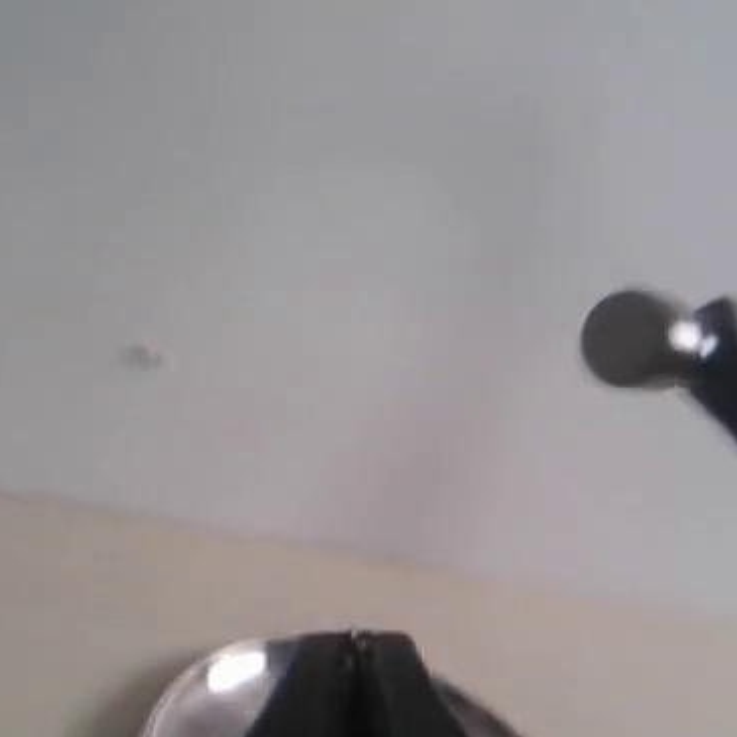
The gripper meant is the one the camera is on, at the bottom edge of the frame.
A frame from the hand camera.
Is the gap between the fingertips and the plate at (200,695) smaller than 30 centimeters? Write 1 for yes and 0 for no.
0
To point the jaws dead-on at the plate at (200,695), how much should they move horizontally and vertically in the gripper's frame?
8.0 centimeters to the left, then 24.0 centimeters down
